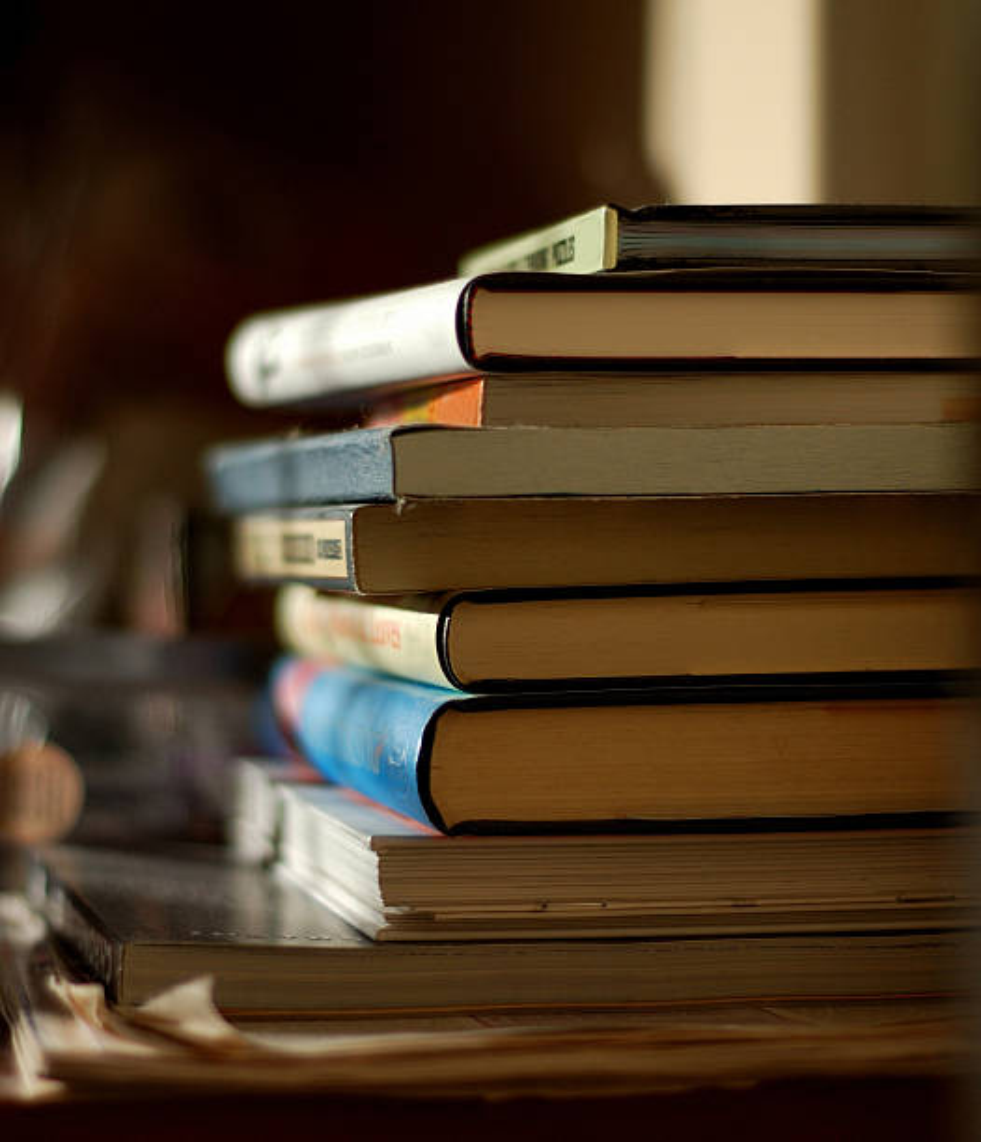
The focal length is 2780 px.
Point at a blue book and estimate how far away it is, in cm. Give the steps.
Pixel: (631, 749)
Edge pixels: (295, 743), (955, 760)
Size in pixels = √((955 - 295)² + (760 - 743)²) = 660 px
Actual size ≈ 16.9 cm
Distance = focal length × actual size / size in pixels = 2780 × 16.9 / 660 = 71.2 cm
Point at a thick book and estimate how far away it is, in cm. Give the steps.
Pixel: (437, 976)
Edge pixels: (49, 917), (952, 991)
Size in pixels = √((952 - 49)² + (991 - 917)²) = 906 px
Actual size ≈ 23.1 cm
Distance = focal length × actual size / size in pixels = 2780 × 23.1 / 906 = 70.9 cm
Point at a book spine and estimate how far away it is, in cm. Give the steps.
Pixel: (347, 346)
Edge pixels: (226, 368), (455, 325)
Size in pixels = √((455 - 226)² + (368 - 325)²) = 233 px
Actual size ≈ 6.6 cm
Distance = focal length × actual size / size in pixels = 2780 × 6.6 / 233 = 78.7 cm
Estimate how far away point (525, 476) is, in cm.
69.2
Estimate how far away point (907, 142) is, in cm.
90.4
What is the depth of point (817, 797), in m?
0.716
